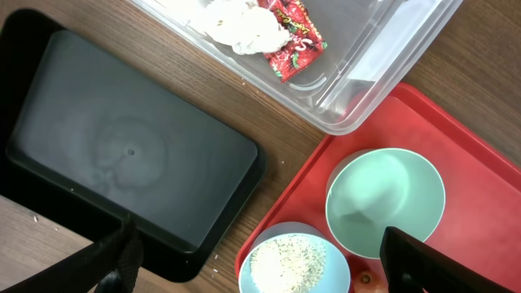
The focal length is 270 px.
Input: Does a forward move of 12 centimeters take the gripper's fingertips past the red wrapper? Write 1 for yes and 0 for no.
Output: 0
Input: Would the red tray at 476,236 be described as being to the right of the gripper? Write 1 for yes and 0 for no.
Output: 1
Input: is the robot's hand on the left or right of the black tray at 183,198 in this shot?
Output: Right.
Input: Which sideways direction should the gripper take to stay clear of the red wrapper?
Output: Left.
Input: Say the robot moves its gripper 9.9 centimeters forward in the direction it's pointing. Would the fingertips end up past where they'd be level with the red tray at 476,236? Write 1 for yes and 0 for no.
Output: 0
